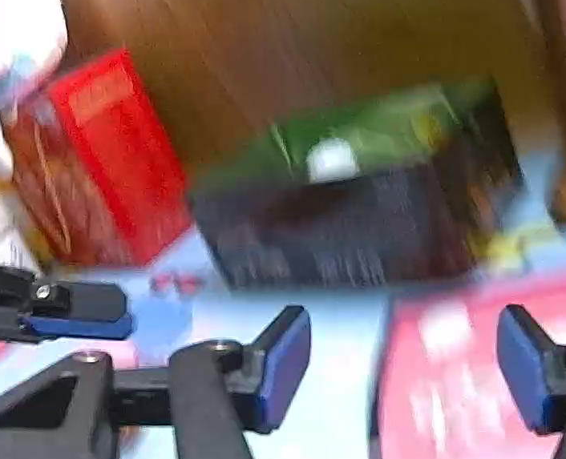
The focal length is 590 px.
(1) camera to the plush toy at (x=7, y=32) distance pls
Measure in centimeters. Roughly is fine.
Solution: 54 centimeters
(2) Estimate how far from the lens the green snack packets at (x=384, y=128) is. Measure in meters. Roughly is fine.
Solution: 0.44 meters
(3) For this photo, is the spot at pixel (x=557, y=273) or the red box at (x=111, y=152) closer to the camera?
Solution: The spot at pixel (x=557, y=273)
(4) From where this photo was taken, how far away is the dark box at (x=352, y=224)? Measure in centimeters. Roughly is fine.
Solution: 36 centimeters
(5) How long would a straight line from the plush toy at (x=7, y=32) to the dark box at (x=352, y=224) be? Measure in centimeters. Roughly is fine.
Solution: 42 centimeters
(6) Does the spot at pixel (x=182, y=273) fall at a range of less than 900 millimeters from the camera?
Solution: Yes
